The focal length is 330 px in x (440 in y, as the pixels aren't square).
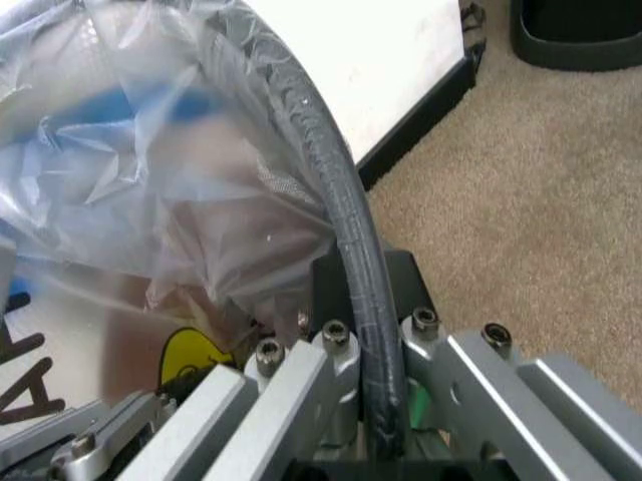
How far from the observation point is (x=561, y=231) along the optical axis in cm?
39.7

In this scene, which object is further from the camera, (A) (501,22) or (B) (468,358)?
(A) (501,22)

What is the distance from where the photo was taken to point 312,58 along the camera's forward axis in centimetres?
42.1

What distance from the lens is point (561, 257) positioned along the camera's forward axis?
15.14 inches

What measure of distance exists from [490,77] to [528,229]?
0.795 ft

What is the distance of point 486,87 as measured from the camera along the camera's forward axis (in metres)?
0.545

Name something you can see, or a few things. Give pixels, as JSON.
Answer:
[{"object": "clear bag film", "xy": [150, 180]}]

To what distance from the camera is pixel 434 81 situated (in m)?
0.526

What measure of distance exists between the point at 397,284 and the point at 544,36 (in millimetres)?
555

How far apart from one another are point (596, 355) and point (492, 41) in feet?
1.442

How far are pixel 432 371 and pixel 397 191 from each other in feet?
1.536

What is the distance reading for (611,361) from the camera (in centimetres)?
32.2

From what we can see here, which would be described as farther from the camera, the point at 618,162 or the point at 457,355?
the point at 618,162

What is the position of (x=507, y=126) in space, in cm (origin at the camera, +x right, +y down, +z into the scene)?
(28.9, -13.6, 49.6)

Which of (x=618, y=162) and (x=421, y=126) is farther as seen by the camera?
(x=421, y=126)

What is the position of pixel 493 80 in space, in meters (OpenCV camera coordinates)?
(0.294, -0.208, 0.546)

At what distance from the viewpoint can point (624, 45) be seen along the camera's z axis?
0.434 meters

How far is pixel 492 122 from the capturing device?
51.1cm
